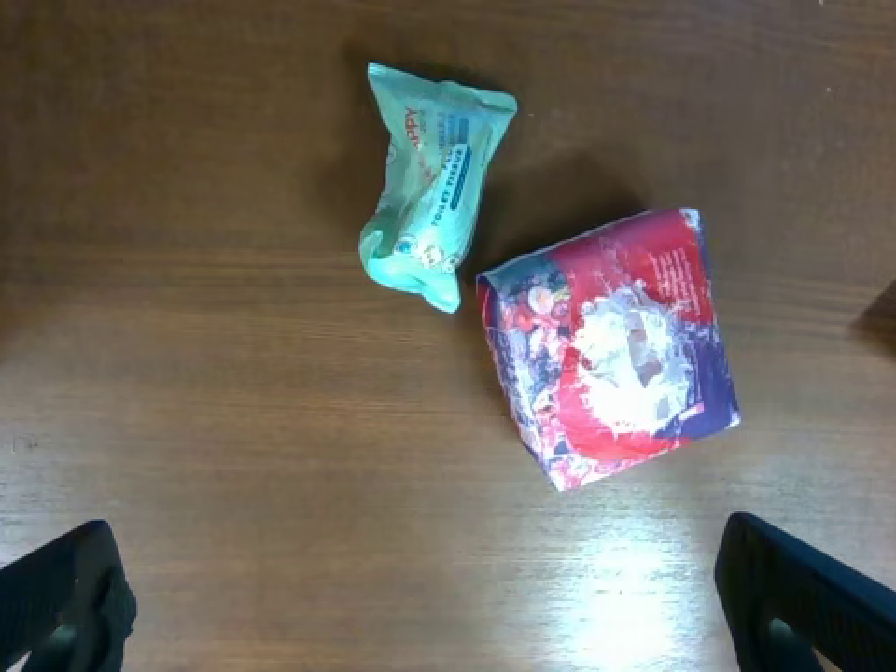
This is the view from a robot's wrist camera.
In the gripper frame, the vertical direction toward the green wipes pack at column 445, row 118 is up.
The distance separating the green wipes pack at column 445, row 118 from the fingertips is 26.3 cm.
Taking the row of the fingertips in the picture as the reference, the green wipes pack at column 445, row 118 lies above it.
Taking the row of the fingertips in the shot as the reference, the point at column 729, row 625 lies below it.
